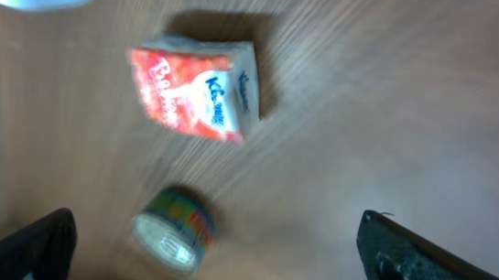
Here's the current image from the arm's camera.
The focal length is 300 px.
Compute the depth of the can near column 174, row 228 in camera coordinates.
24.3 cm
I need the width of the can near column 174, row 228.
6.3 cm
